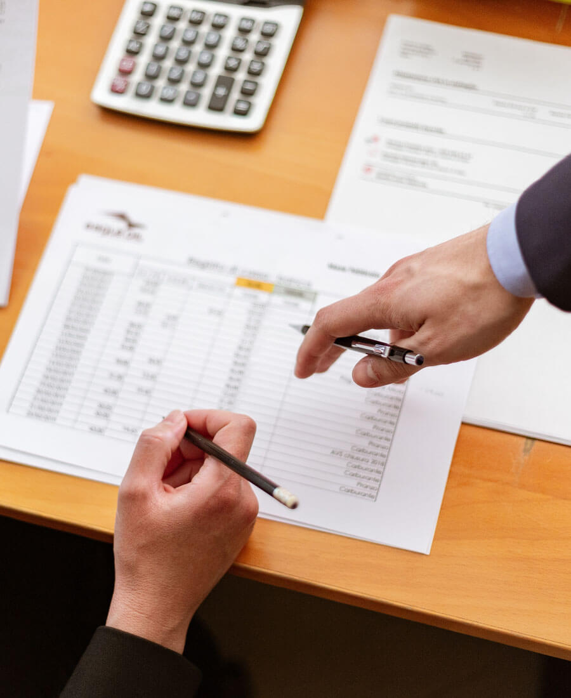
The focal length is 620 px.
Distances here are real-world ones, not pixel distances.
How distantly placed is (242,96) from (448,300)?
0.40m

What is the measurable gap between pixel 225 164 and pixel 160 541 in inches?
16.8

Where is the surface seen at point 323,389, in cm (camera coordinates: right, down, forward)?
(4, 4, 62)

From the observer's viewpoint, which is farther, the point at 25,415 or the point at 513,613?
the point at 25,415

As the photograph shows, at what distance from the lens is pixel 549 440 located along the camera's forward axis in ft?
1.92

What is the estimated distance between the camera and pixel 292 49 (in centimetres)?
76

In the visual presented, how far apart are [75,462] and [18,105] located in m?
0.37

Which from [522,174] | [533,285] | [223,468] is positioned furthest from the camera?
[522,174]

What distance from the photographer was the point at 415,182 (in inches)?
27.1

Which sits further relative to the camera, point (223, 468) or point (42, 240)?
point (42, 240)

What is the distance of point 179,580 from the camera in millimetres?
530

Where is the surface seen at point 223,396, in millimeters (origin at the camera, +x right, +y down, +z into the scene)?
(-62, 47, 619)

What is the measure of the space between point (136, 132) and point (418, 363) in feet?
1.53

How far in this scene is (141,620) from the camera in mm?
527

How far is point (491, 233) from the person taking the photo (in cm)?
47

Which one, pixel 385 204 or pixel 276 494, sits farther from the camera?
pixel 385 204

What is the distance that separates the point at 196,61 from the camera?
2.42ft

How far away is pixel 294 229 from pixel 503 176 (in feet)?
0.78

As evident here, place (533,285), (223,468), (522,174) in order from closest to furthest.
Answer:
(533,285), (223,468), (522,174)

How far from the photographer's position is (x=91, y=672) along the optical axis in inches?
20.7

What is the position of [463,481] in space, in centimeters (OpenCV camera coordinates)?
(17, 12, 58)

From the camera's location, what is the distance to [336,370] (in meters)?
0.62

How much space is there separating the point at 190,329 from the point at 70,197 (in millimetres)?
224
